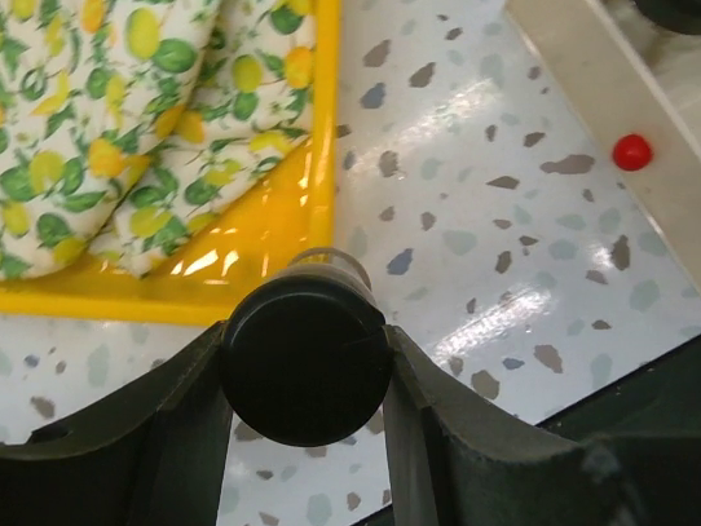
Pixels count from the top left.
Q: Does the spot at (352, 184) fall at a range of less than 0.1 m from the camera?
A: no
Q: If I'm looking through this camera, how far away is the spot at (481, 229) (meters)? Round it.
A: 0.30
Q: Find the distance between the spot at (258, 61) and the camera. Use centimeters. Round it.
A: 28
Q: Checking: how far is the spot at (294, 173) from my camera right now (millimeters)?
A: 307
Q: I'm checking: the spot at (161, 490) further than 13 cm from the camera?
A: no
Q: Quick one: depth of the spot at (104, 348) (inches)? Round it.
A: 13
